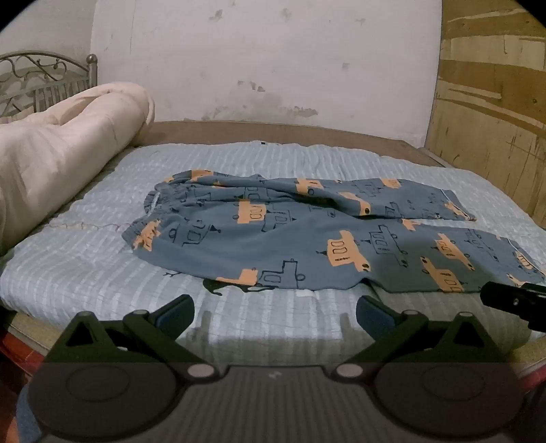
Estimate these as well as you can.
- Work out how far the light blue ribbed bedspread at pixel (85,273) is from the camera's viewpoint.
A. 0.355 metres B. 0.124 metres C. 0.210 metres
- C.
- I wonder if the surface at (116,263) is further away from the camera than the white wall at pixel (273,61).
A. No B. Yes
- A.
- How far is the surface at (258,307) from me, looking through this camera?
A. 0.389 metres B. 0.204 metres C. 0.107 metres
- B.
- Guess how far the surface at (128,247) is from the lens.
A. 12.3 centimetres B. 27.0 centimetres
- B.
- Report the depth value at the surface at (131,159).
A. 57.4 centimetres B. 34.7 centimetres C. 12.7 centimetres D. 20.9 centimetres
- A.
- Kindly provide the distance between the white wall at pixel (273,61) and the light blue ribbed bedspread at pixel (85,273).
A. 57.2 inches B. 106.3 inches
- A.
